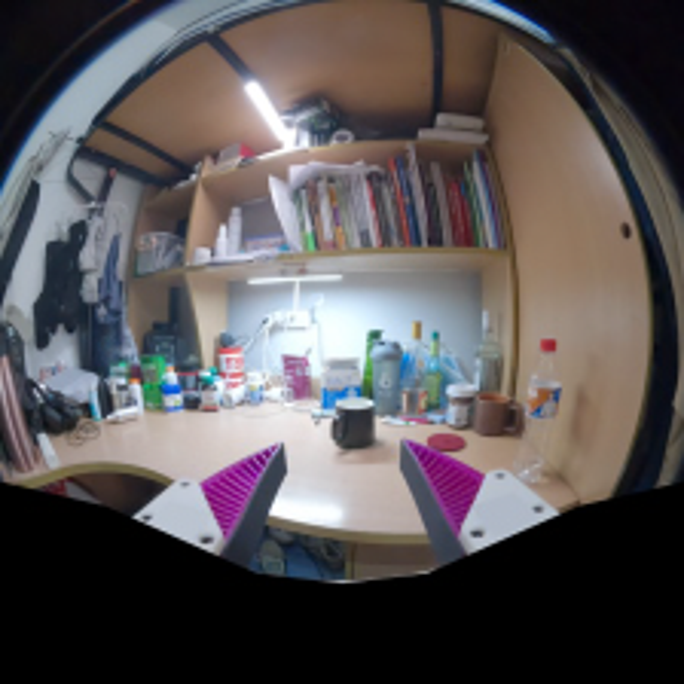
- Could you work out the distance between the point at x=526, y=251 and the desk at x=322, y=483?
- 689 mm
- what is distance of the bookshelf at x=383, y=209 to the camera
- 707 mm
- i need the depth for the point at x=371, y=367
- 849 mm
